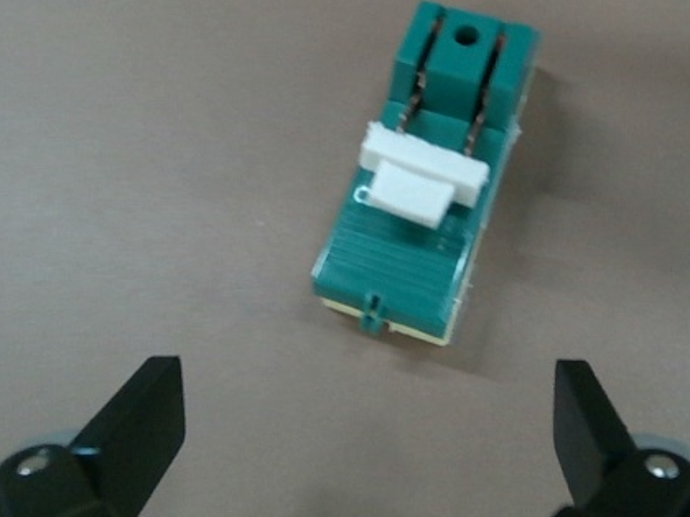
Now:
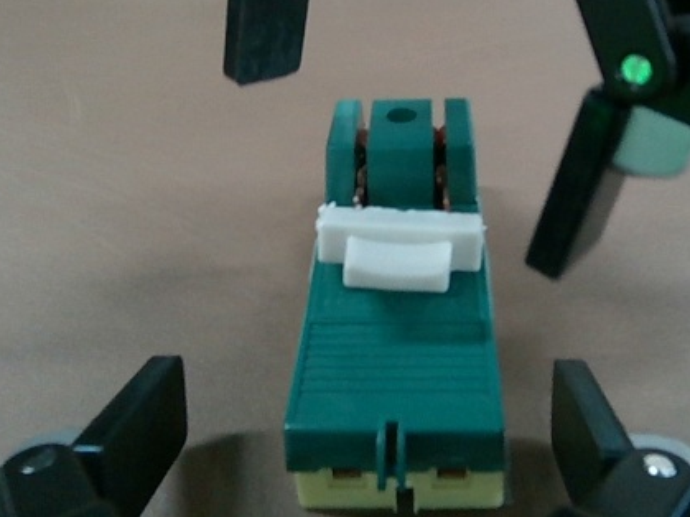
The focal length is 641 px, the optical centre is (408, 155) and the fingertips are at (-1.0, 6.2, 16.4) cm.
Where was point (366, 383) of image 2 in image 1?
[368, 262]
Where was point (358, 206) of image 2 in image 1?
[399, 130]
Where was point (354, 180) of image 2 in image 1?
[413, 87]
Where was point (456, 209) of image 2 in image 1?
[479, 142]
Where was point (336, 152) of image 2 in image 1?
[400, 64]
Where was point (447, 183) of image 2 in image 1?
[485, 109]
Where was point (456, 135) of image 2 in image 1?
[504, 73]
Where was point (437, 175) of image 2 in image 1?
[481, 95]
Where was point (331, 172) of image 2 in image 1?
[394, 79]
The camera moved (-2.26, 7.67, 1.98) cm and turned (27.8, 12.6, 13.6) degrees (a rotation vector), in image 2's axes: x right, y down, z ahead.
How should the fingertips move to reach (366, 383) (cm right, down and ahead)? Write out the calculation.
Match in image 1: (368, 262)
Lens distortion: small
Without the rotation = (368, 262) rotated by (-27.8, -12.6, -13.6) degrees = (271, 683)
Parallax in y = 683 - 383 = 300 px
Pixels from centre = 683 - 155 = 528 px
Depth = (focal length · move down - pixels from centre · move ahead) / parallax = (641 · 7.67 - 528 · 1.98) / 300 = (4916.47 - 1045.44) / 300 = 3871.03 / 300 = 12.9 cm
Right of the camera = (x - centre x) · depth / focal length = (366 - 408) · 12.9 / 641 = -0.8 cm
Down from the camera = (y - centre y) · depth / focal length = (383 - 155) · 12.9 / 641 = 4.6 cm
Offset = (right, down, depth) - fingertips = (-0.8, 4.6, 12.9) - (-1.0, 6.2, 16.4) = (0.2, -1.6, -3.5) cm
Would the fingertips close on that exact spot? no
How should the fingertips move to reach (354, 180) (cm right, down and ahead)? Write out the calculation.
Match in image 1: (413, 87)
Lens distortion: small
Without the rotation = (413, 87) rotated by (-27.8, -12.6, -13.6) degrees = (286, 431)
Parallax in y = 431 - 180 = 251 px
Pixels from centre = 431 - 155 = 276 px
Depth = (focal length · move down - pixels from centre · move ahead) / parallax = (641 · 7.67 - 276 · 1.98) / 251 = (4916.47 - 546.48) / 251 = 4369.99 / 251 = 17.4 cm
Right of the camera = (x - centre x) · depth / focal length = (354 - 408) · 17.4 / 641 = -1.5 cm
Down from the camera = (y - centre y) · depth / focal length = (180 - 155) · 17.4 / 641 = 0.7 cm
Offset = (right, down, depth) - fingertips = (-1.5, 0.7, 17.4) - (-1.0, 6.2, 16.4) = (-0.5, -5.5, 1.0) cm
Would the fingertips close on that exact spot? no
